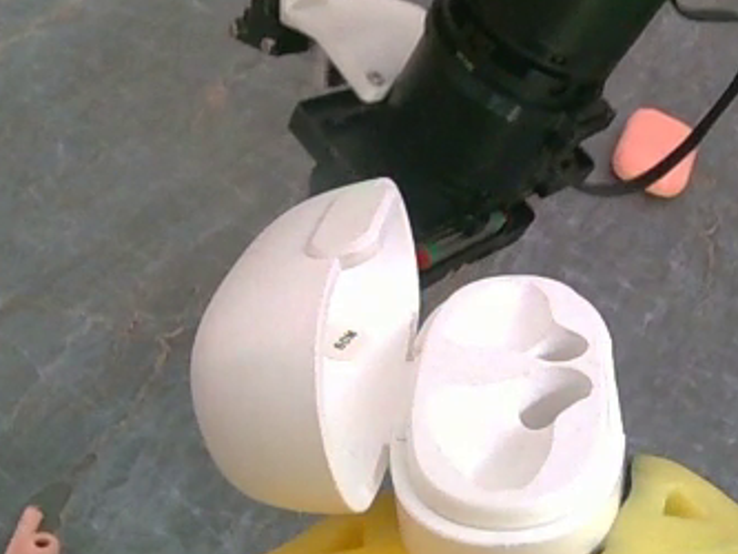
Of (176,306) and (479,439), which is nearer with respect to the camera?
(479,439)

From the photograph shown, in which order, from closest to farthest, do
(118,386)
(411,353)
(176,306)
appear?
(411,353), (118,386), (176,306)

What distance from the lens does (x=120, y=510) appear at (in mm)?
332

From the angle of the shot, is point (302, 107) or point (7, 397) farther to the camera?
point (7, 397)

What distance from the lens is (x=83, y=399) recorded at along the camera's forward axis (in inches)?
14.01

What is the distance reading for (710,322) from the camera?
0.430 m

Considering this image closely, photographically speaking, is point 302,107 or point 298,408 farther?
point 302,107

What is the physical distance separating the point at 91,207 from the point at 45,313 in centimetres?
5.9

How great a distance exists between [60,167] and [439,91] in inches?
9.18

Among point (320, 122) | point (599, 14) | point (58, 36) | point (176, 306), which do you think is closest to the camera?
point (599, 14)

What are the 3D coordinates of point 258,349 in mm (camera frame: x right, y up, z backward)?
(-9, -6, -72)

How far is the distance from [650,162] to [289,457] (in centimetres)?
44.1

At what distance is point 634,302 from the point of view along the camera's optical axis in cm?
43.0

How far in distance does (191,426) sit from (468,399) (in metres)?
0.289

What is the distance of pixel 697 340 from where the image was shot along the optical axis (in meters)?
0.422

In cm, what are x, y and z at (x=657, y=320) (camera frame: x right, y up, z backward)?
(14.4, -2.2, -42.5)

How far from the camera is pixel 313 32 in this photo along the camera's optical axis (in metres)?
0.303

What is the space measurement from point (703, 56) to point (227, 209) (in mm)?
359

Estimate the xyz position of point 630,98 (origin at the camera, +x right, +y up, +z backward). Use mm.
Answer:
(167, 114, -534)

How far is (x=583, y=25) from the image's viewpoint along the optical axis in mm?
224

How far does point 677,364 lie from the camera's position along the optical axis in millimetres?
410

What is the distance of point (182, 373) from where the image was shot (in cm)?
37.0

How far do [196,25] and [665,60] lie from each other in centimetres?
30.6
